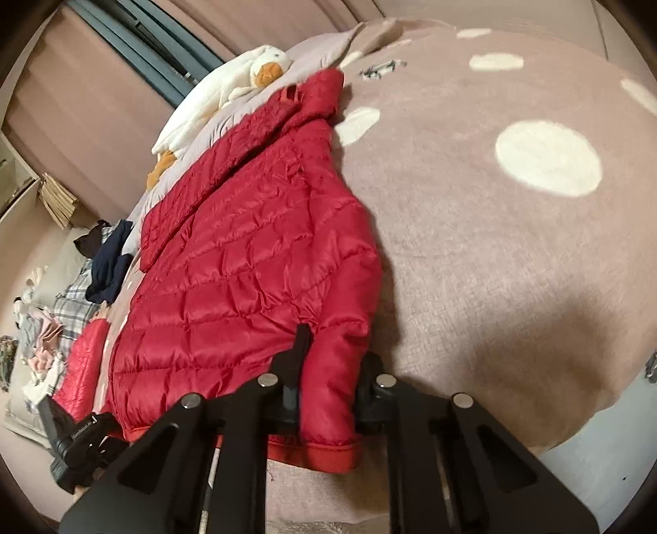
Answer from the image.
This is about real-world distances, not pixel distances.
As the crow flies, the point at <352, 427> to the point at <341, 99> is 34.7 cm.
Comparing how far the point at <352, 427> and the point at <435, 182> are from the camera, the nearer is the point at <352, 427>.
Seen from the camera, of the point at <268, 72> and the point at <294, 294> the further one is the point at <268, 72>.
